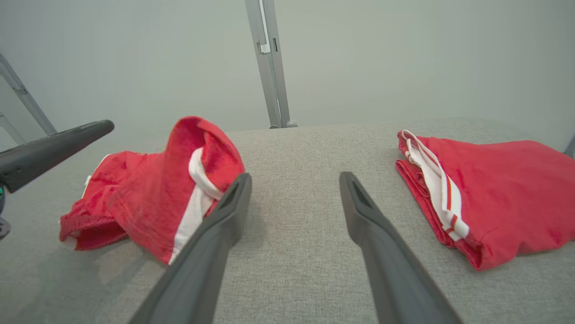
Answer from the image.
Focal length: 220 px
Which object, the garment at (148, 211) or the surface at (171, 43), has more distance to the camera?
The more distant is the surface at (171, 43).
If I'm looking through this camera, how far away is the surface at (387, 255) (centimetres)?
The surface at (387, 255) sits about 6.8 cm away.
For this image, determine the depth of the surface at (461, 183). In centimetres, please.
I'd say 23.6 cm.
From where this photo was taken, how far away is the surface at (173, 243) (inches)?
It's about 7.5 in away.
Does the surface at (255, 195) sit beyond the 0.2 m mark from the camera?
Yes
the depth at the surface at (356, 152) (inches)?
Approximately 12.9 in.
